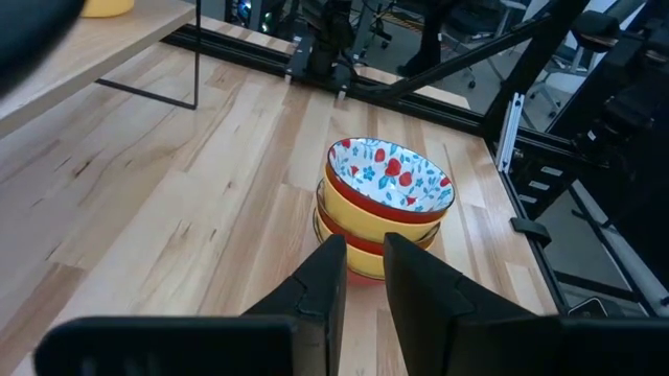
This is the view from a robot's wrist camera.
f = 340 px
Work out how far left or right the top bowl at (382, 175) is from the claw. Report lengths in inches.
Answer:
right 1.5
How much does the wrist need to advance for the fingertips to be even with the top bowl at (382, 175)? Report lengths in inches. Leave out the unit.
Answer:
9.8
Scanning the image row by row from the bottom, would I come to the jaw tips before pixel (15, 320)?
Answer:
no
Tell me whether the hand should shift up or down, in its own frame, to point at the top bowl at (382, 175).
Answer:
down
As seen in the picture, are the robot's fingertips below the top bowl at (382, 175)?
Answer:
yes
